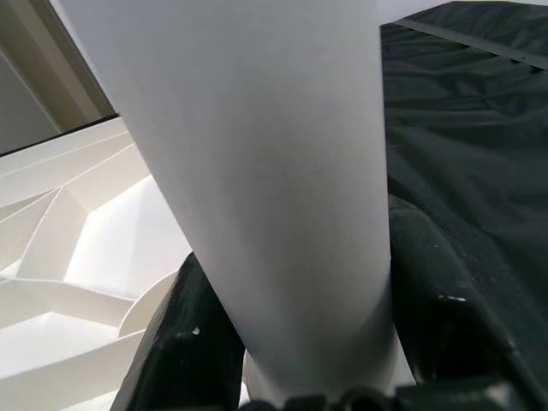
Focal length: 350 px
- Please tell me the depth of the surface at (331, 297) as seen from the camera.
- 5.6 centimetres, roughly.
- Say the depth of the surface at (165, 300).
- Roughly 6.6 centimetres from the viewpoint.
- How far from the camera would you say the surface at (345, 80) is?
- The depth is 5.0 centimetres.
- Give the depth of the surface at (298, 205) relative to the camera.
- I'd estimate 5.0 centimetres.
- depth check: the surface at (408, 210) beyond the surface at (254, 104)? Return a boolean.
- true
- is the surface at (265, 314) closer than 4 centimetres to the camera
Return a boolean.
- false
